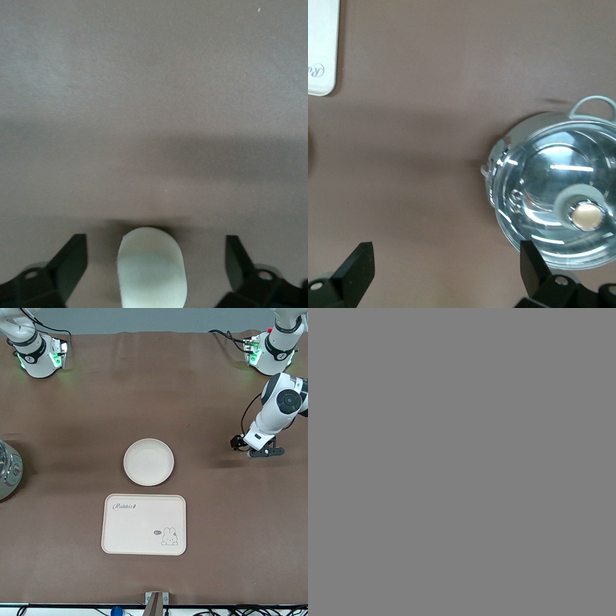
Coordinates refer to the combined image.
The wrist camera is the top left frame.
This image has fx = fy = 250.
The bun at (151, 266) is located 1.0 cm from the end effector's fingertips.
